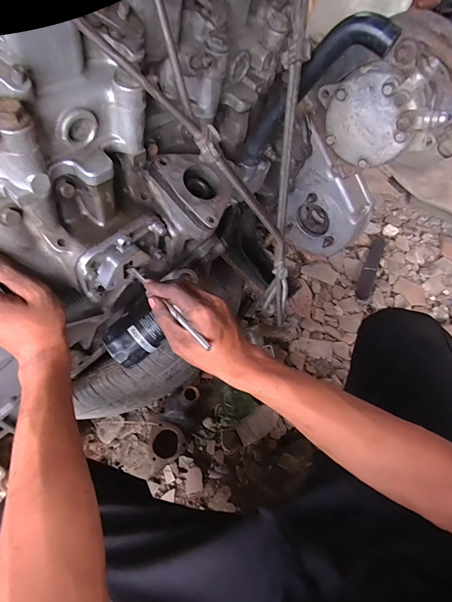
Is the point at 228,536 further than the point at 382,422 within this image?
Yes

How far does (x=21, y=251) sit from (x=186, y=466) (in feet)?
1.697

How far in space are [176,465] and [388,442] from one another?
467 mm

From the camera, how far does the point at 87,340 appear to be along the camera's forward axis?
0.552 m

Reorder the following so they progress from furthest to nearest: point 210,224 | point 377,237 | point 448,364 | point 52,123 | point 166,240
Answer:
point 377,237, point 448,364, point 166,240, point 210,224, point 52,123

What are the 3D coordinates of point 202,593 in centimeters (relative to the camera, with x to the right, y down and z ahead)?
(-2.5, 31.6, 36.4)

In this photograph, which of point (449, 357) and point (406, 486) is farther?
point (449, 357)

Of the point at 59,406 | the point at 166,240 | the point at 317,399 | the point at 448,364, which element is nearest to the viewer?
the point at 59,406

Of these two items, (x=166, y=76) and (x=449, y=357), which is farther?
(x=449, y=357)

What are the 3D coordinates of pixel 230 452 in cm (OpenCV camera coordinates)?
(0.9, 30.9, 68.4)

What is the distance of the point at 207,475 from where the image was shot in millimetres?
660

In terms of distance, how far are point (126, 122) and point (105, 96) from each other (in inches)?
1.03

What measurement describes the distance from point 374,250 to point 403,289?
128 millimetres

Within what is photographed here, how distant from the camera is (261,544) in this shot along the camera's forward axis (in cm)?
38.4

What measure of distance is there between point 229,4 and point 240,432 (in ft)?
2.252

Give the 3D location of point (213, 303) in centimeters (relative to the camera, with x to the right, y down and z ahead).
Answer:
(-1.3, 0.3, 35.5)

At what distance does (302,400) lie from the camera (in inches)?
13.83

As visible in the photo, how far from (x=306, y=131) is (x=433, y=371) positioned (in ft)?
1.344

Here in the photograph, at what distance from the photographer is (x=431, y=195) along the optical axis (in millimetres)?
956

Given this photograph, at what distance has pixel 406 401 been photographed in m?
0.515

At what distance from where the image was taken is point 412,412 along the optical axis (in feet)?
1.675

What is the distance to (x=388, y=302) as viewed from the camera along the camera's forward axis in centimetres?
85.4

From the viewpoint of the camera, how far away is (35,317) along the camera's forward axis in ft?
1.043
